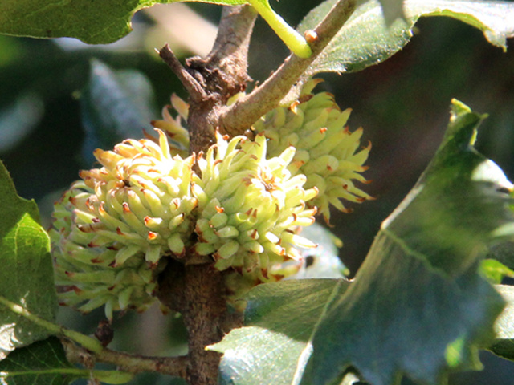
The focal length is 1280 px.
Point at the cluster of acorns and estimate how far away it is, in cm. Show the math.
Location: (202, 204)
Opposite edges: (55, 258), (360, 146)
Size in the image = √((360 - 55)² + (258 - 146)²) = 325 px
Real size ≈ 3.2 cm
Distance from the camera = focal length · real size / size in the image = 1280 · 3.2 / 325 = 12.6 cm
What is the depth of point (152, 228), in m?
0.125
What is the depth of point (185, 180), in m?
0.126
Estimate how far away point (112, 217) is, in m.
0.127
